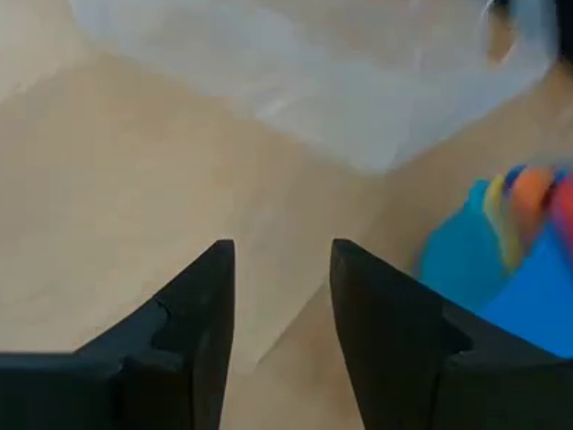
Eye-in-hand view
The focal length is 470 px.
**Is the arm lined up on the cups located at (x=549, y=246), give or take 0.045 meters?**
no

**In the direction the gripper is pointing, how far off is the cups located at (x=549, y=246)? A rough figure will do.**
Approximately 0.03 meters.

